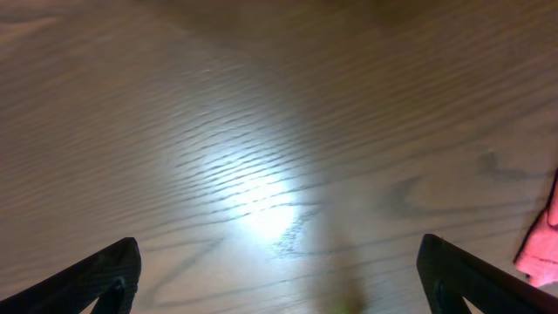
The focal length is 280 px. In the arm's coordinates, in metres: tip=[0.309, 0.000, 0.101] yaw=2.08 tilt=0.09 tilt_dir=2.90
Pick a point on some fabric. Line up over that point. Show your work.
Fabric: pixel (537, 256)
Where the gripper would land: (268, 149)
Offset right in the image ≈ 0.231 m
Offset up in the image ≈ -0.101 m
Image right, in the arm's axes = (cos(yaw), sin(yaw)) = (cos(2.08), sin(2.08)) = (-0.487, 0.873)
Image up, in the arm's axes = (-sin(yaw), cos(yaw)) = (-0.873, -0.487)
Move = offset right × image right + offset up × image up = 0.231 × (-0.487, 0.873) + (-0.101) × (-0.873, -0.487) = (-0.024, 0.251) m
Target = tip + move = (0.309, 0.000) + (-0.024, 0.251) = (0.285, 0.251) m
Length of the move = √((-0.024)² + 0.251²) = 0.252 m
Lined up to begin with (within 0.02 m)? 0.252 ≥ 0.02, so no
